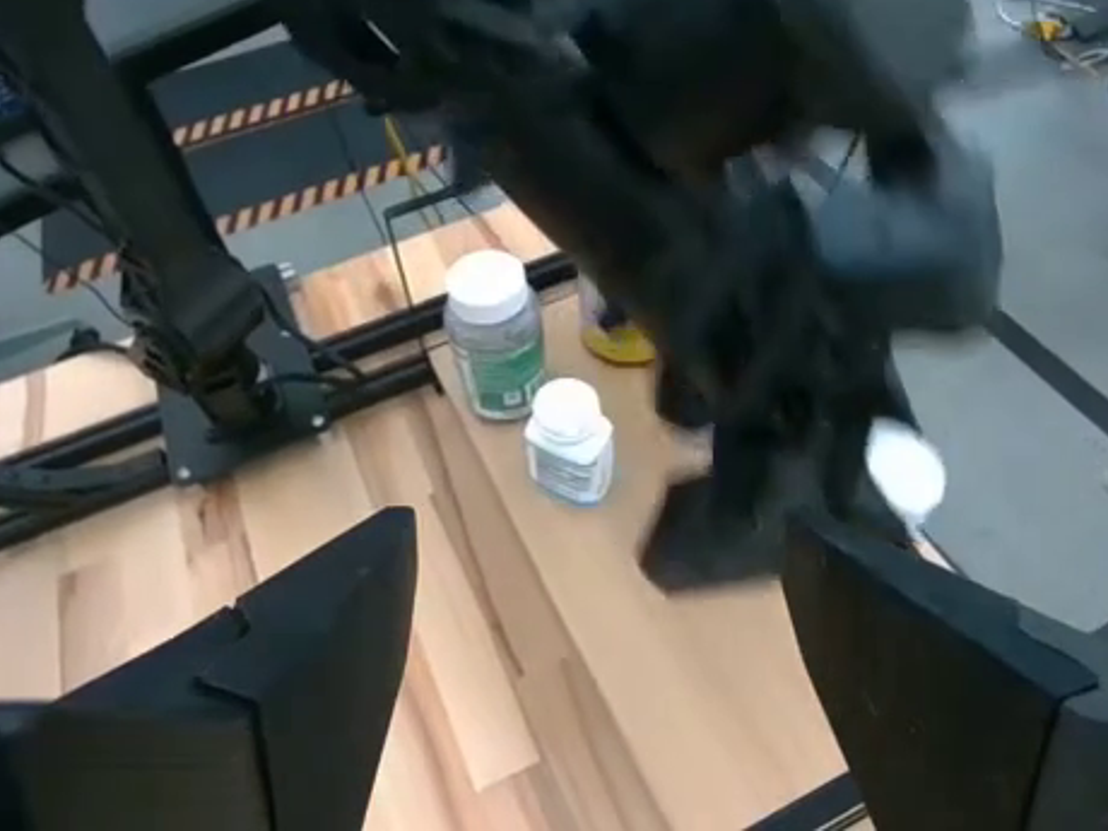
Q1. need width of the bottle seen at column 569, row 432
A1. About 5cm

